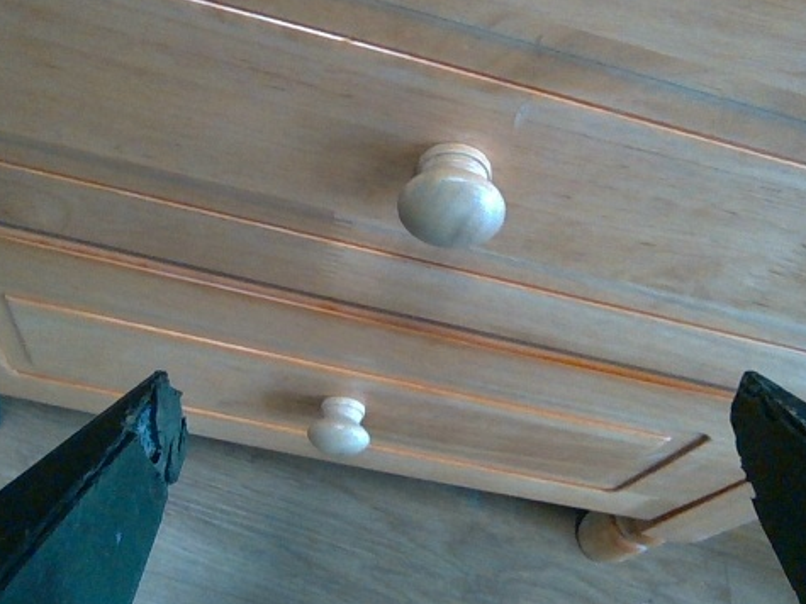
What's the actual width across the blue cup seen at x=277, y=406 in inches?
Not in view
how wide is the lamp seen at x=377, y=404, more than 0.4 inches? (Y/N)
Not found
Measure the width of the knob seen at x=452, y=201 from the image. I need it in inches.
0.9
